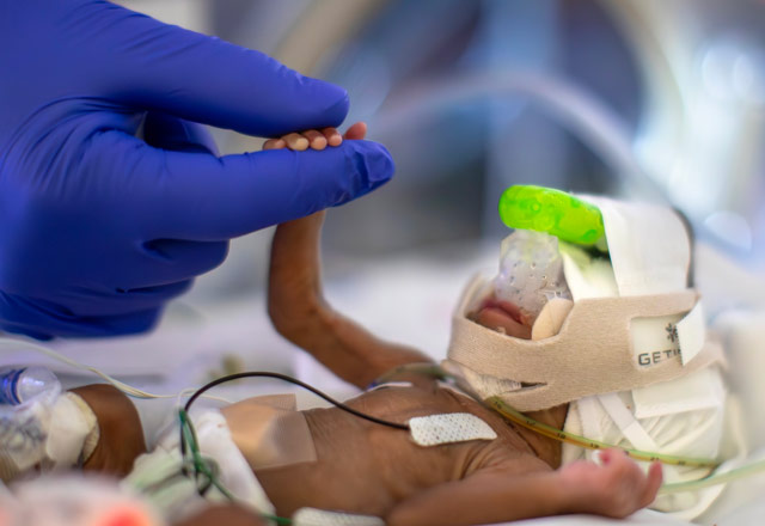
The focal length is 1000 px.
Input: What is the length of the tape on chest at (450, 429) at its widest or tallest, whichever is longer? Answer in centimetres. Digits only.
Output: 2.7
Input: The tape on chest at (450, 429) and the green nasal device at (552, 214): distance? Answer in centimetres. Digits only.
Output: 8.0
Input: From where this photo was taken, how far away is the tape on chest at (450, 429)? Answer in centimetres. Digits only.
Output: 32.6
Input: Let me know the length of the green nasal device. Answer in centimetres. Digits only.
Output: 3.8
